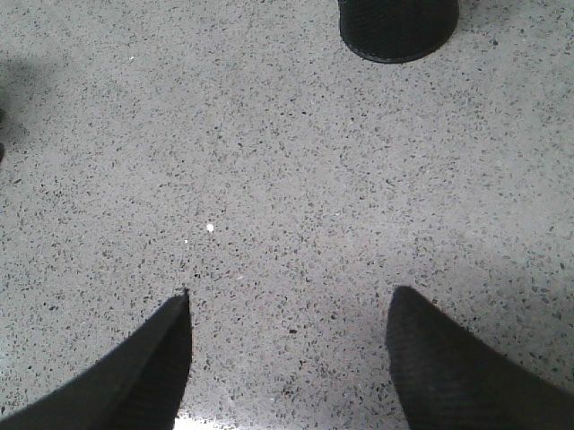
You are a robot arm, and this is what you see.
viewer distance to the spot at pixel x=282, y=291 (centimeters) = 26.0
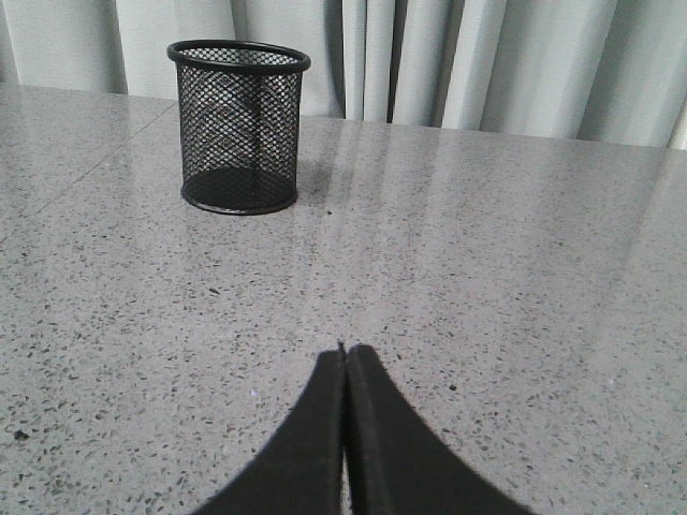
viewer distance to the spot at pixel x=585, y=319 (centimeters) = 27.9
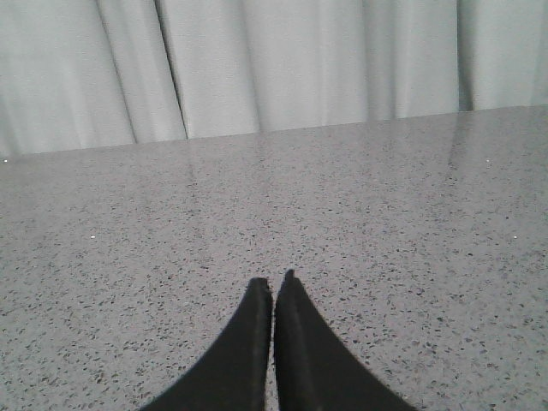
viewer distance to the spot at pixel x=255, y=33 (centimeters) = 58.6
